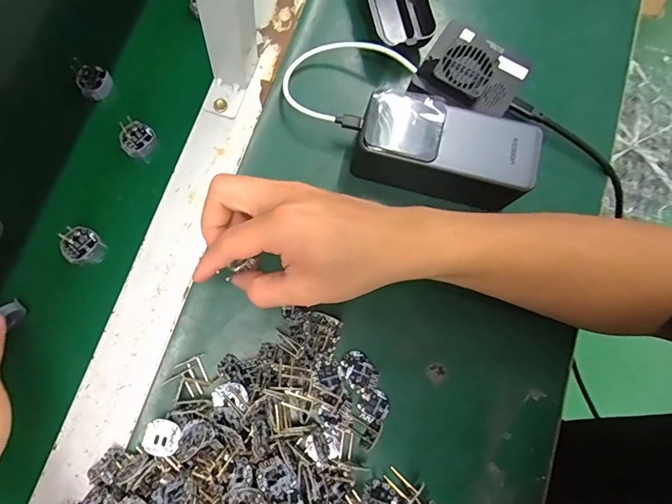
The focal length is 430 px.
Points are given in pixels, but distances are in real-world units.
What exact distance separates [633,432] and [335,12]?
409 millimetres

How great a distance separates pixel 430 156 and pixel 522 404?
7.78 inches

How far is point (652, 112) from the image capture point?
919mm

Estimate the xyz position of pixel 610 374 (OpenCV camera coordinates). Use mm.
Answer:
(395, 178, 677)

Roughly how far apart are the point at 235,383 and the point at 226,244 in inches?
4.32

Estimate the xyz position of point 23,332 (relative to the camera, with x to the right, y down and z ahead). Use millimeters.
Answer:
(-241, 62, 308)

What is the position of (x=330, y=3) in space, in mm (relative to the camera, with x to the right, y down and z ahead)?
(-6, -226, 396)

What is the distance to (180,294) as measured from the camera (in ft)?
1.070

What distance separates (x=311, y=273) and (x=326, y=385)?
10.9cm

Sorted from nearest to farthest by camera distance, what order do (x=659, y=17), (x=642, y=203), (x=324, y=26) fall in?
1. (x=324, y=26)
2. (x=642, y=203)
3. (x=659, y=17)

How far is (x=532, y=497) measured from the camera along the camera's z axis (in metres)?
0.325

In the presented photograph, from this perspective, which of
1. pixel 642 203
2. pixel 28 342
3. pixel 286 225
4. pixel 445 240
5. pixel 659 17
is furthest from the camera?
pixel 659 17

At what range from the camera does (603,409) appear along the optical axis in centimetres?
70.3

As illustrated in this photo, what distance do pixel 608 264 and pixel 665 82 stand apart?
83.1cm

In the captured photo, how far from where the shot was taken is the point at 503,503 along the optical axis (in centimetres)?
32.3

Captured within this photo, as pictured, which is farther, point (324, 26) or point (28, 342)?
point (324, 26)

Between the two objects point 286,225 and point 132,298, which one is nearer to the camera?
point 286,225

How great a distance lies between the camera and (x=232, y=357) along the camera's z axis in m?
0.320

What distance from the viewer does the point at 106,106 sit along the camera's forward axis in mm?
372

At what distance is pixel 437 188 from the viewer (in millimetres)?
352

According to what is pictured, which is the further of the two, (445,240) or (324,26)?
(324,26)

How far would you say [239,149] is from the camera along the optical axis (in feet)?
1.174

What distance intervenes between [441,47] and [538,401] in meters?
0.284
